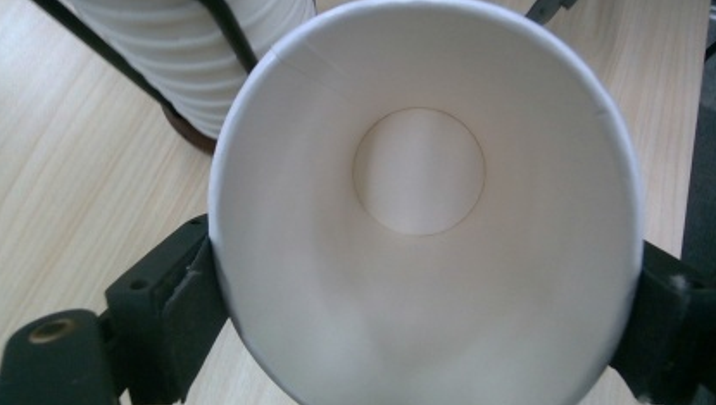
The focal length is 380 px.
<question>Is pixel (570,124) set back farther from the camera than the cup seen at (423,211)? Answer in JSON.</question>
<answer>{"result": false}</answer>
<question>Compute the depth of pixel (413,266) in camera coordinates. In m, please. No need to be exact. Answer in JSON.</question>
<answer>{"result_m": 0.12}</answer>
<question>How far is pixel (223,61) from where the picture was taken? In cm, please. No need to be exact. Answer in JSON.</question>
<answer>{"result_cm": 14}</answer>
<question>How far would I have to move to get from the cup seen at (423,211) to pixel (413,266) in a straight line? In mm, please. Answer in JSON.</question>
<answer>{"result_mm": 24}</answer>
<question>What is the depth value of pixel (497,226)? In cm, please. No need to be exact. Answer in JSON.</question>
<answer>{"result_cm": 11}</answer>
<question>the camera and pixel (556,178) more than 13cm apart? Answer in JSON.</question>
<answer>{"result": false}</answer>
